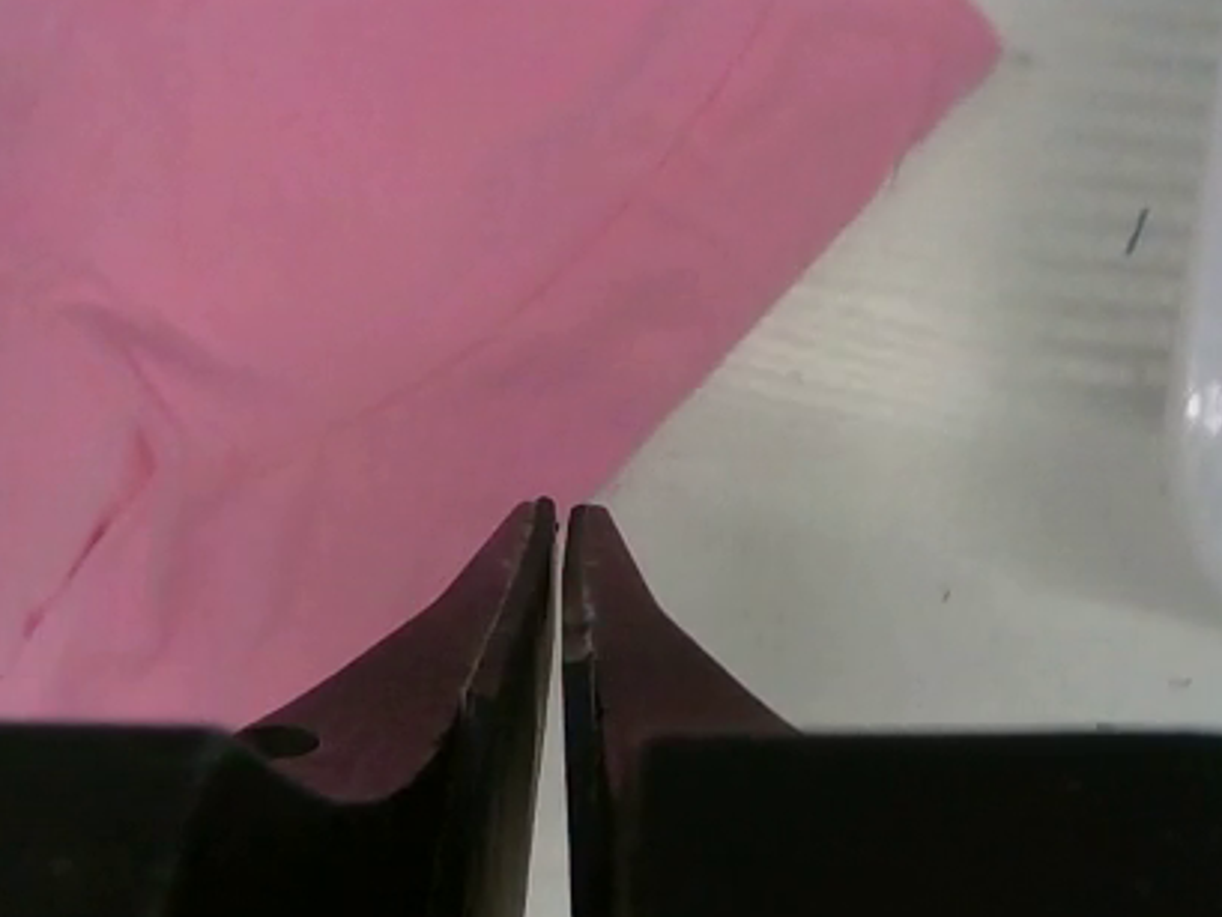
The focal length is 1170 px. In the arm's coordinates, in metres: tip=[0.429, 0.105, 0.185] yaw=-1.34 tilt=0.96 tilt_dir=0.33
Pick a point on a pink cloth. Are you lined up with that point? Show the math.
Pink cloth: pixel (404, 106)
Where the gripper would land if it went straight down: (678, 510)
Gap right in the picture ≈ -0.076 m
Gap up in the picture ≈ 0.112 m
Picture right, in the arm's axes = (cos(yaw), sin(yaw)) = (cos(-1.34), sin(-1.34)) = (0.229, -0.973)
Picture up, in the arm's axes = (-sin(yaw), cos(yaw)) = (0.973, 0.229)
Move = gap right · picture right + gap up · picture up = -0.076 · (0.229, -0.973) + 0.112 · (0.973, 0.229) = (0.092, 0.100) m
New position = tip + move = (0.429, 0.105) + (0.092, 0.100) = (0.521, 0.205) m
Length of the move = √(0.092² + 0.100²) = 0.136 m
Lined up (within 0.02 m)? 0.136 ≥ 0.02, so no
